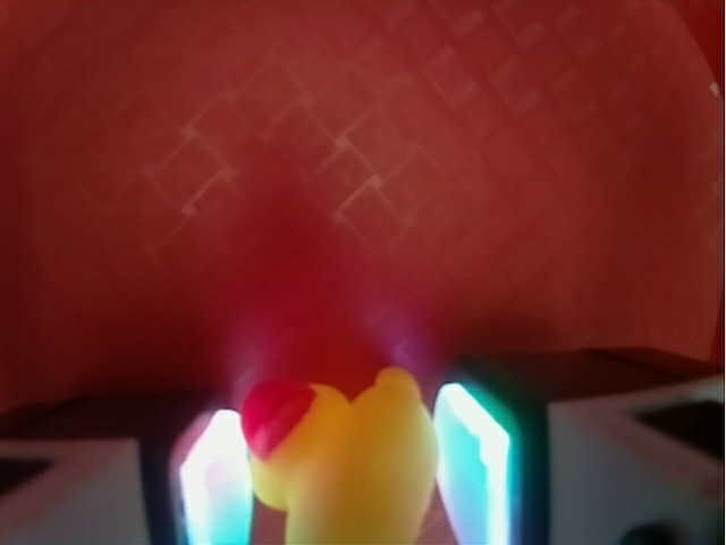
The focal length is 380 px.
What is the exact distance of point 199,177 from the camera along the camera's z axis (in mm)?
62

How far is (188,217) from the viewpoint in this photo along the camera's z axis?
6.3cm

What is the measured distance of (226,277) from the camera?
66 millimetres

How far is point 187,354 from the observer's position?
6.7 cm

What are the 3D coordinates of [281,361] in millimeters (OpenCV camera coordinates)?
(-12, 16, 70)

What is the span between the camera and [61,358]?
0.06m

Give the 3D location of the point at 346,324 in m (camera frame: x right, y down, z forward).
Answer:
(0.000, 0.009, 0.070)

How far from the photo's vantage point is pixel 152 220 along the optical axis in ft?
0.20

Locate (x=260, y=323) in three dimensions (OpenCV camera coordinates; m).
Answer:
(-0.015, 0.008, 0.068)

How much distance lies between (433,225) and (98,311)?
0.06 meters

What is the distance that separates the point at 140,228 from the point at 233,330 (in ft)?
0.08

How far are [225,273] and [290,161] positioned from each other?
0.073ft

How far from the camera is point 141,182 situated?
2.39 inches

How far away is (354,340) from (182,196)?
0.04 meters

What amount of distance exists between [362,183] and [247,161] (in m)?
0.02

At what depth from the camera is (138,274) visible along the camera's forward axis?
6.4 cm

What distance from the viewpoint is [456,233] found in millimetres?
69

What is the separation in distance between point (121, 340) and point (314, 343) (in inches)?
1.36
